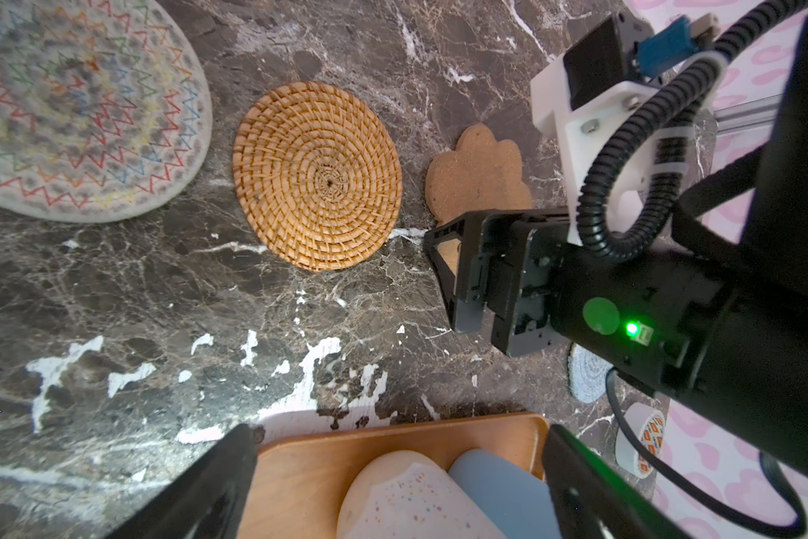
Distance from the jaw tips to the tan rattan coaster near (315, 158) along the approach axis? 133 mm forward.
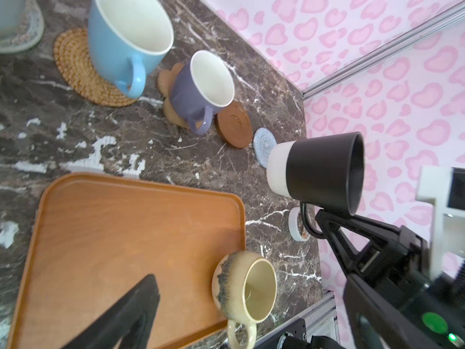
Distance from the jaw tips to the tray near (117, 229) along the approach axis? 144 mm forward.
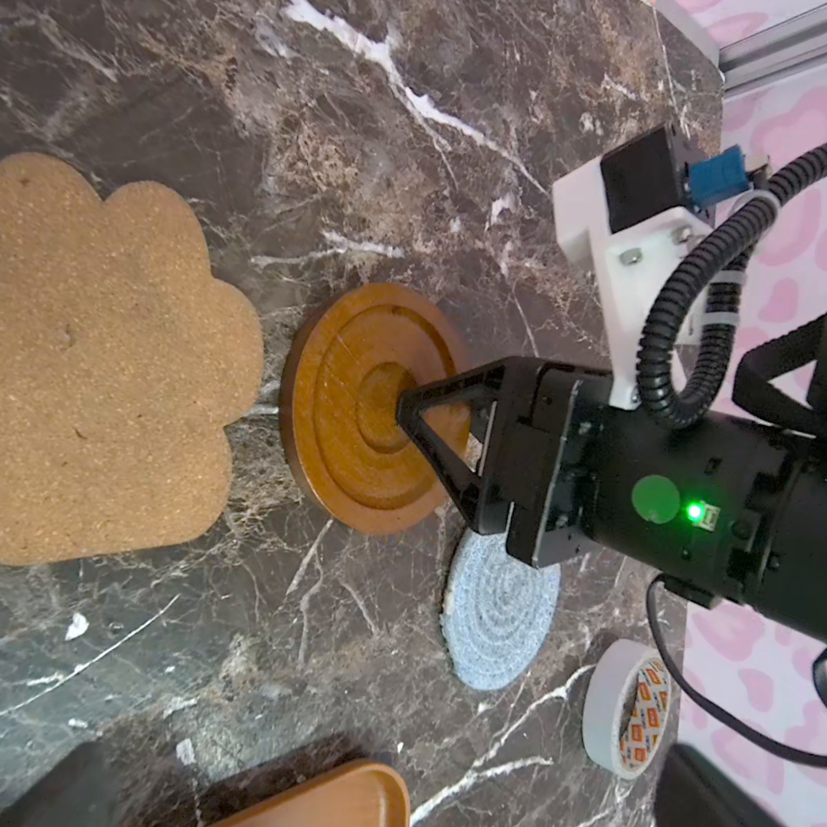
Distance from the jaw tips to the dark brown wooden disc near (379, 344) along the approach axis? 193 mm forward.
